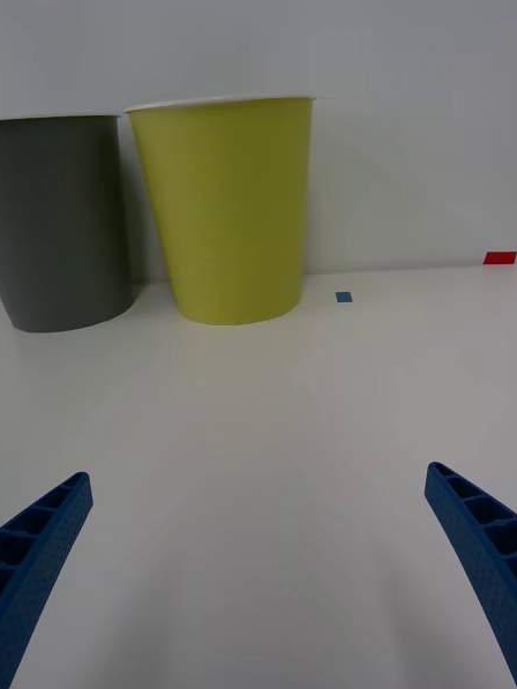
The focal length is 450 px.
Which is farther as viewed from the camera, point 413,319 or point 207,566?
point 413,319

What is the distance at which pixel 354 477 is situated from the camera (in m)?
0.29

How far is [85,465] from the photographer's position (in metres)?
0.32

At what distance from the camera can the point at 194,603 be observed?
219 millimetres

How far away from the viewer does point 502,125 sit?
575 mm

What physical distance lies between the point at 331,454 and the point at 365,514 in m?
0.06

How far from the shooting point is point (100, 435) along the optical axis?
0.35 m

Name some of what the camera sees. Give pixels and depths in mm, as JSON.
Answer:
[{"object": "white table", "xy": [262, 441], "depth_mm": 330}]

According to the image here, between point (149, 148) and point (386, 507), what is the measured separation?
39.5 cm

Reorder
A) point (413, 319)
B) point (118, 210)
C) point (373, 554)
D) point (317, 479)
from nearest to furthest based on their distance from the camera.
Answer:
point (373, 554)
point (317, 479)
point (413, 319)
point (118, 210)

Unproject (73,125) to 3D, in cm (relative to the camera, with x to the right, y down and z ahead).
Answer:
(-18.7, -22.2, 45.7)

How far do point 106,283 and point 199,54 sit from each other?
0.30 metres

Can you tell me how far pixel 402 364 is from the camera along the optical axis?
419 mm

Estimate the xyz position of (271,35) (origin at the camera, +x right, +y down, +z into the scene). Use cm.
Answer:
(1.6, -36.5, 53.3)

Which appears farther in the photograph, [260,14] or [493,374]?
[260,14]

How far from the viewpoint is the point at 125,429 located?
0.35 meters

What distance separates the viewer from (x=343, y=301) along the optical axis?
0.57 m

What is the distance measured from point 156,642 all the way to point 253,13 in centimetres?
61.3
